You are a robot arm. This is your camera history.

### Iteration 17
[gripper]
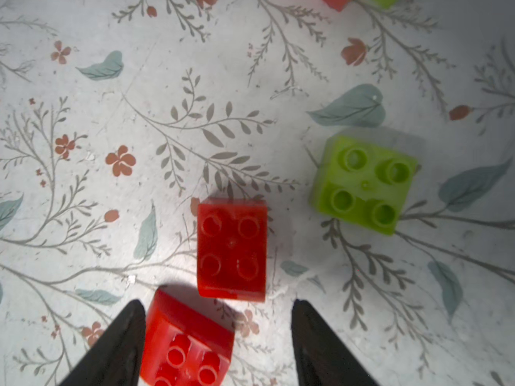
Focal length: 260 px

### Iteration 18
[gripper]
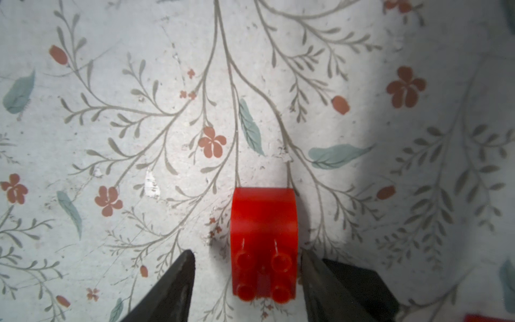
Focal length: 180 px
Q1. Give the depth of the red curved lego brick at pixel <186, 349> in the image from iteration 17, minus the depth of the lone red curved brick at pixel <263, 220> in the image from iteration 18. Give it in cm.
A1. 3.6 cm

